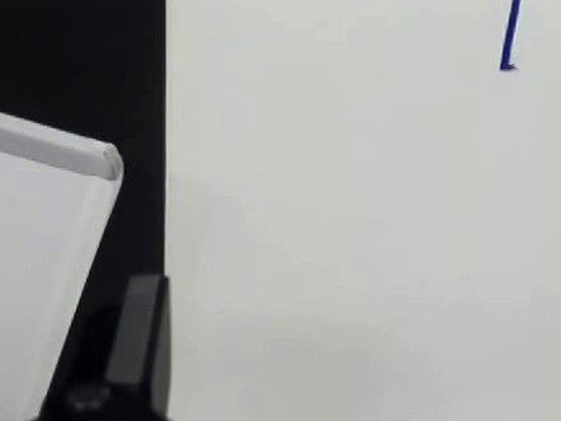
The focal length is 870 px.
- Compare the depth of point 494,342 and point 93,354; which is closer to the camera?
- point 93,354
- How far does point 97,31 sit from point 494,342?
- around 20.5 cm
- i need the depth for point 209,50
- around 29.3 cm
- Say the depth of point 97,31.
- around 28.2 cm
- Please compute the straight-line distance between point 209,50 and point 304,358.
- around 13.3 cm
